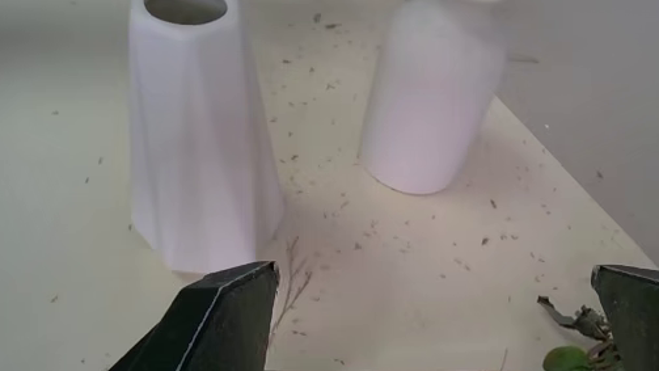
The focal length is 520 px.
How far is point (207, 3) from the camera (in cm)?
21.1
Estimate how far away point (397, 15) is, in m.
0.291
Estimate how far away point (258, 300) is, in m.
0.095
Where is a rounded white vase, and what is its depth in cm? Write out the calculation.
Location: (442, 60)
Edges: (380, 55), (493, 93)
Apparent size = sqrt((493 - 380)^2 + (93 - 55)^2) = 119 px
True size: about 7.0 cm
Distance = focal length * true size / apparent size = 520 * 7.0 / 119 = 30.6 cm
